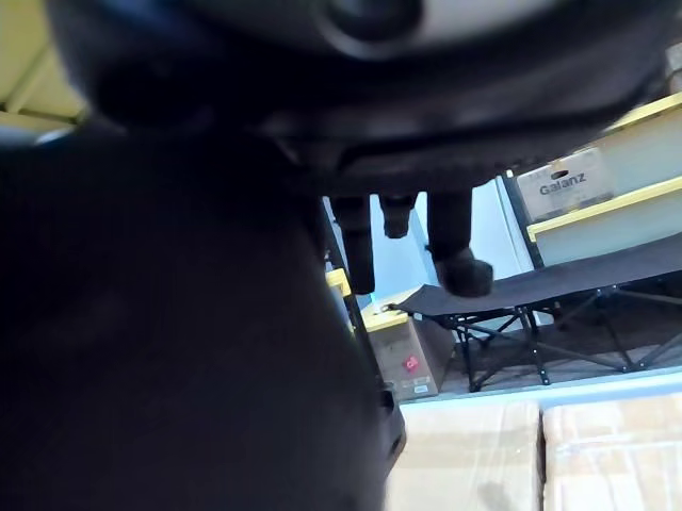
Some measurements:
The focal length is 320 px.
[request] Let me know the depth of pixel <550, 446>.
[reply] I'd say 10.7 inches.
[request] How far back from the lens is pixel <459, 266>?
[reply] That's 5.3 inches.
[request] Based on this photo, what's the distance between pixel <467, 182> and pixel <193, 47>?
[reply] That's roughly 2.1 inches.
